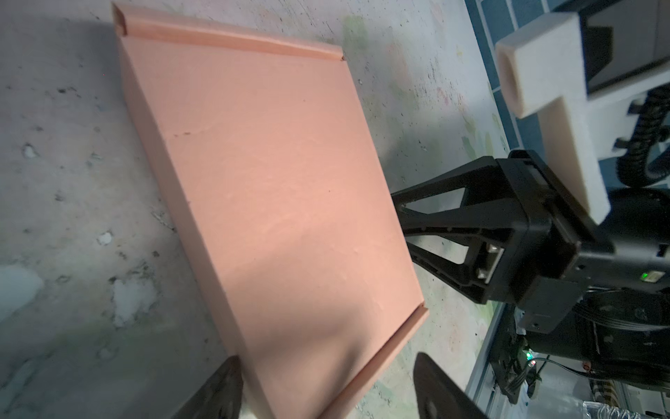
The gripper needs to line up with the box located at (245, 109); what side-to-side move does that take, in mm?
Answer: 31 left
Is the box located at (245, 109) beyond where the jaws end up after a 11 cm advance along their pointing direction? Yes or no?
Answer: no
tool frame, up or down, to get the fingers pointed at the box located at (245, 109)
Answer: up
